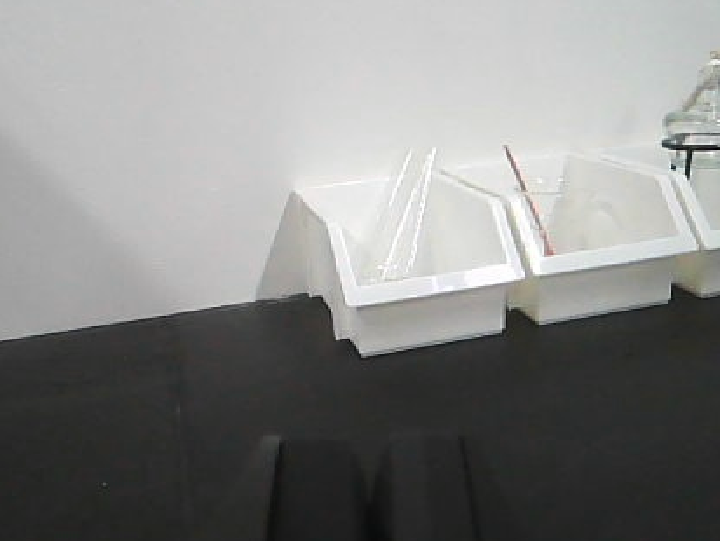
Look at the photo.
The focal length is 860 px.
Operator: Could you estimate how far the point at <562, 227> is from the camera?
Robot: Approximately 0.905 m
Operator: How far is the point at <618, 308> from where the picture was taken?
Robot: Approximately 0.755 m
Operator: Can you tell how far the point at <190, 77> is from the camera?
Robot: Approximately 0.821 m
